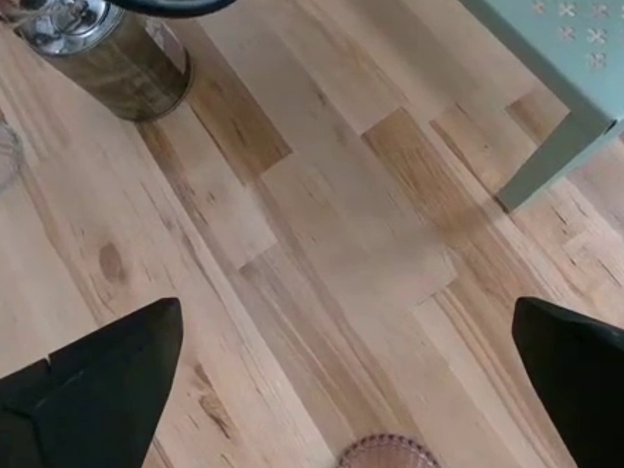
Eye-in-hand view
Of the surface at (294, 438) and the surface at (600, 343), which one is farther from the camera?
The surface at (294, 438)

How far from the camera would you say the surface at (202, 81) is?
35.9 cm

Find the distance between the surface at (73, 285) and the camera.
33.3 cm

